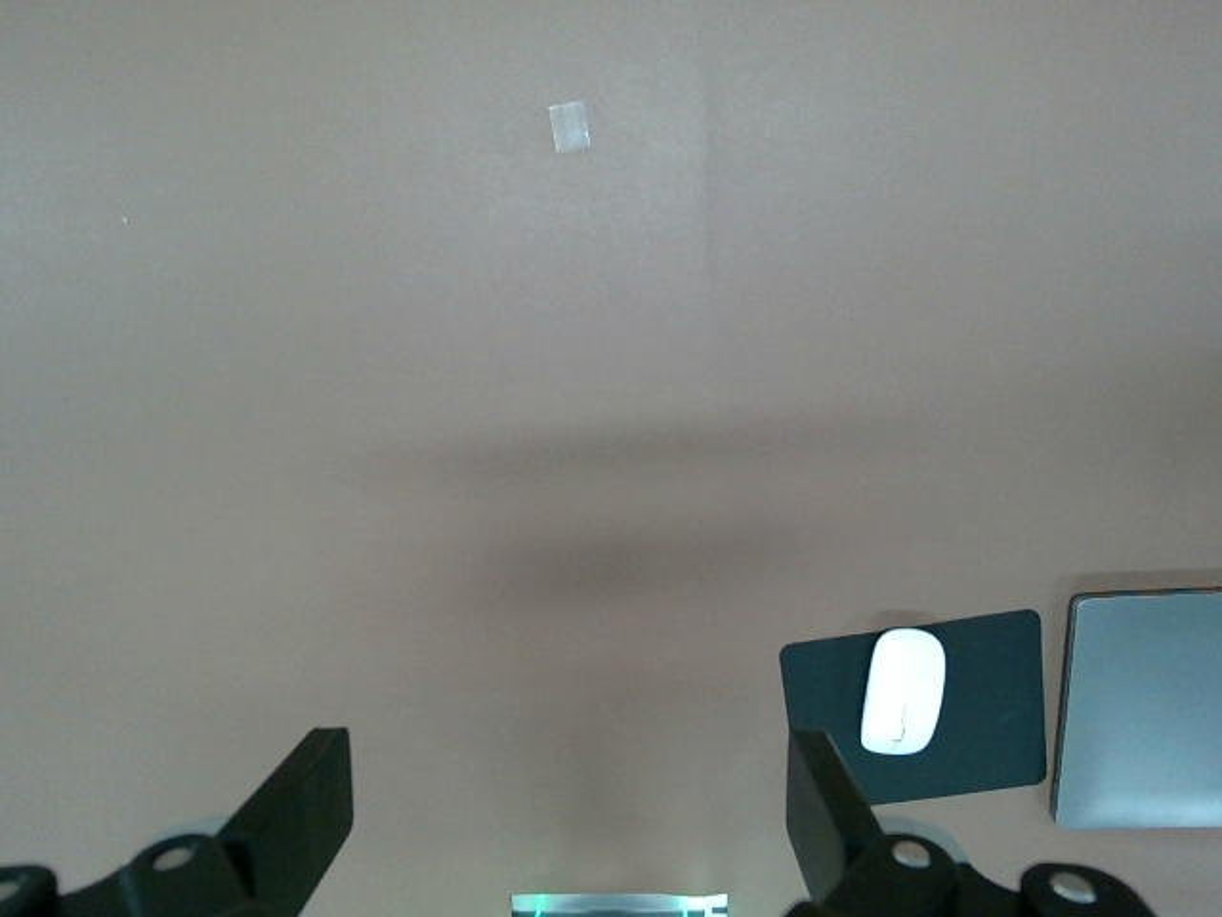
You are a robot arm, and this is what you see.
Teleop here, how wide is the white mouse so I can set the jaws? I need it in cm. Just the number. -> 5.9
